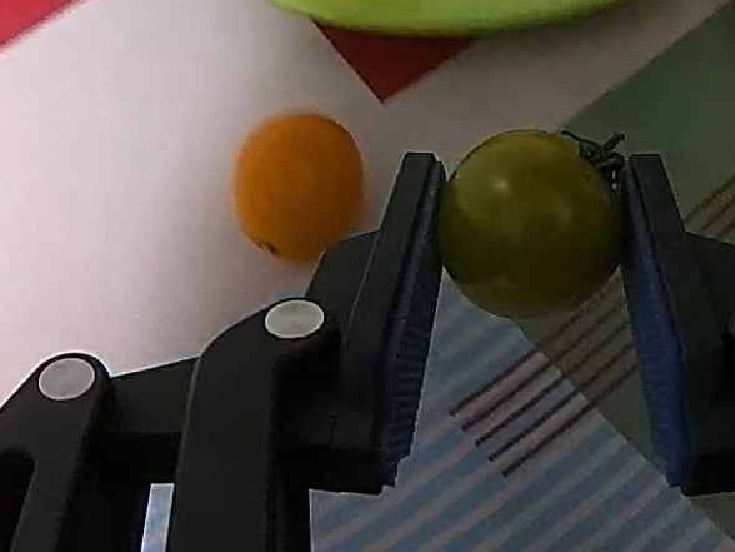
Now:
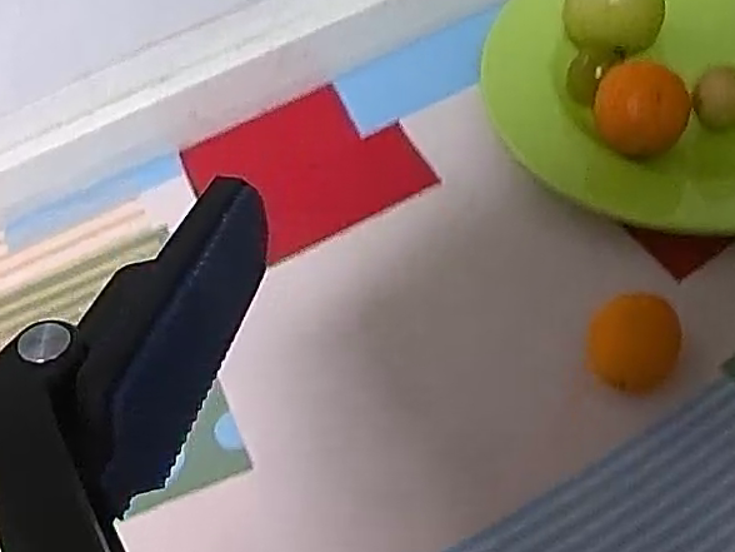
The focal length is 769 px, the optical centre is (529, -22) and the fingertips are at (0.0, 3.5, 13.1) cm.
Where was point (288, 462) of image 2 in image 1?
out of view
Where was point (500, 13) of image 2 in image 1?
out of view
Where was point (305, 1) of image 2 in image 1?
out of view
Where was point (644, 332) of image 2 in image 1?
[302, 175]
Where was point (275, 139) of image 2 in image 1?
out of view
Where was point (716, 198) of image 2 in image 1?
out of view
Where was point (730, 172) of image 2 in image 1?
out of view
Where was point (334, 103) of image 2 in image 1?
out of view
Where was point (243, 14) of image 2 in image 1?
out of view
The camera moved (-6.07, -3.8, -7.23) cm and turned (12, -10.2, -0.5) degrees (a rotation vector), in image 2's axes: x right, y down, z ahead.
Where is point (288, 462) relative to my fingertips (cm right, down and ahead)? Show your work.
Match in image 1: out of view, so can't triangulate
Depth by eye ≈ 22.1 cm
Right of the camera ≈ -8.5 cm
Down from the camera ≈ 16.9 cm
Offset = (right, down, depth) - fingertips = (-8.5, 16.9, 22.1) - (0.0, 3.5, 13.1) = (-8.5, 13.4, 9.0) cm
Would closing now pinch that exact spot? no
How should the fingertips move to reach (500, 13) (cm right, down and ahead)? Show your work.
Match in image 1: out of view, so can't triangulate
Depth by eye ≈ 39.6 cm
Right of the camera = (x - centre x) * depth / focal length = (500 - 529) * 39.6 / 769 = -1.5 cm
Down from the camera = (y - centre y) * depth / focal length = (13 - (-22)) * 39.6 / 769 = 1.8 cm
Offset = (right, down, depth) - fingertips = (-1.5, 1.8, 39.6) - (0.0, 3.5, 13.1) = (-1.5, -1.7, 26.5) cm
Would closing now pinch that exact spot? no
